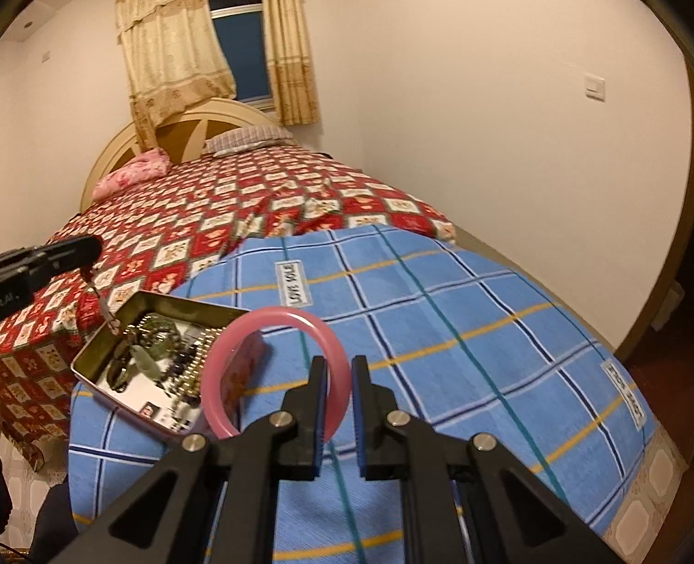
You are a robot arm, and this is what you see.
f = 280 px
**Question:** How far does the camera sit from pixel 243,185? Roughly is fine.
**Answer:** 0.9 metres

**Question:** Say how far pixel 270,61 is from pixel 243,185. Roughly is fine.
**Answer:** 1.6 metres

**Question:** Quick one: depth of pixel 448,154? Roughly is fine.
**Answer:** 1.5 metres

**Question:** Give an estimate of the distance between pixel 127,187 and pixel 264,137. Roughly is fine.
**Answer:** 1.0 metres

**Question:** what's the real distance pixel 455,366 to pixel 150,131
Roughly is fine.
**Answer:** 2.4 metres

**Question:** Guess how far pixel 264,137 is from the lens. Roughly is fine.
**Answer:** 1.7 metres

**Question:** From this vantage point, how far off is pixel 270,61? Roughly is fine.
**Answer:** 1.6 metres

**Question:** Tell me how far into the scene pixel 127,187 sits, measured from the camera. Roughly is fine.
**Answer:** 1.3 metres

